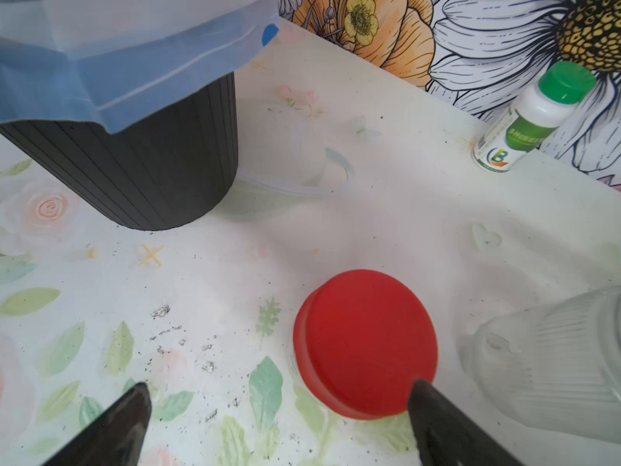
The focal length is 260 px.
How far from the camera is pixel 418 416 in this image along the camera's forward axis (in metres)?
0.090

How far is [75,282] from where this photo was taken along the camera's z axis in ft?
0.774

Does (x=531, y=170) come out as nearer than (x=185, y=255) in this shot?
No

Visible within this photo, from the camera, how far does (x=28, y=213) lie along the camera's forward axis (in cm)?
25.8

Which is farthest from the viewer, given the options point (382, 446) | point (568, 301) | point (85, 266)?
point (85, 266)

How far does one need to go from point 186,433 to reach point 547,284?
0.385 m

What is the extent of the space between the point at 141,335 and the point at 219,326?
7.3cm

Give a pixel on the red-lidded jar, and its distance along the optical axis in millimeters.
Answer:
(365, 343), 128 millimeters

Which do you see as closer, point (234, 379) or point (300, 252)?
point (234, 379)

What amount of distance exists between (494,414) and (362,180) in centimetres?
25.0

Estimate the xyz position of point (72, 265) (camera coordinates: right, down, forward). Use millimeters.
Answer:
(-249, 31, 242)

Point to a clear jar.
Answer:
(566, 363)

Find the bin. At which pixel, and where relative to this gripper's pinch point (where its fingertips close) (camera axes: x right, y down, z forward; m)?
[139, 161], offset (-0.114, -0.103, 0.085)

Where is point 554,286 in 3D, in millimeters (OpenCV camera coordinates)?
(256, 54, 311)

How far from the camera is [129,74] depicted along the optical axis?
93 mm

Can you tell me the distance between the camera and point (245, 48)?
14.5 cm

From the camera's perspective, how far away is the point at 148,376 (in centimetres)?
21.3

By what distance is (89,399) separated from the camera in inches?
7.82

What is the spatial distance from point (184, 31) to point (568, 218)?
43.8 cm

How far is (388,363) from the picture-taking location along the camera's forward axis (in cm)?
12.7
